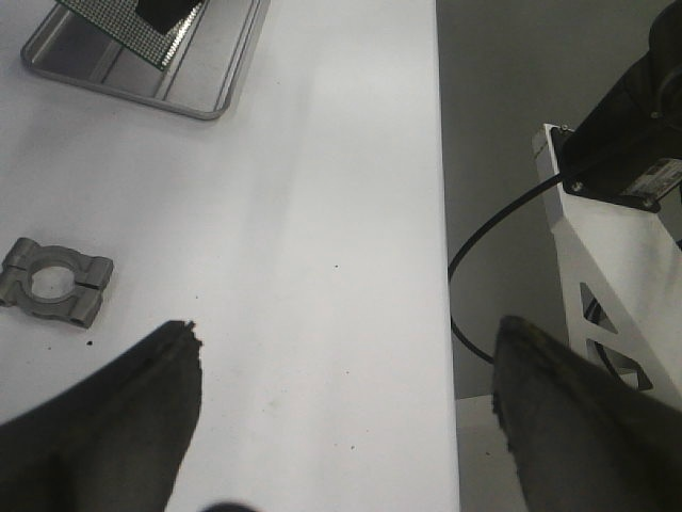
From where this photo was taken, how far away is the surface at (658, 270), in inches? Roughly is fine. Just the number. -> 17
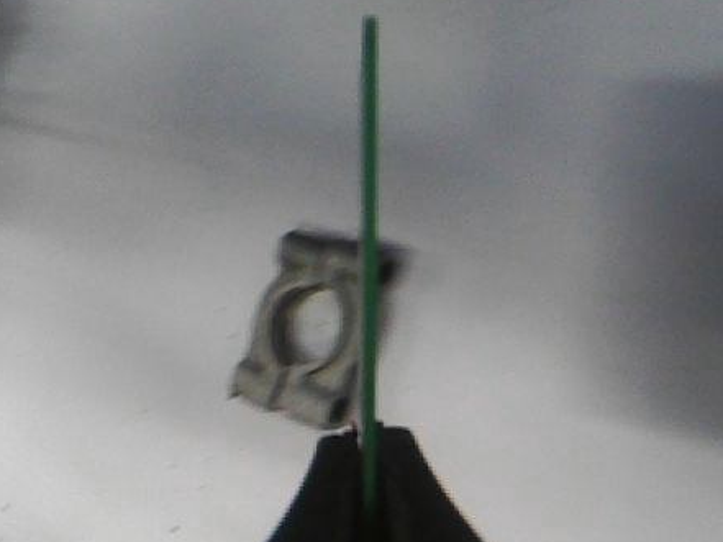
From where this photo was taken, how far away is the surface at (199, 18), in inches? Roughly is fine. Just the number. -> 12
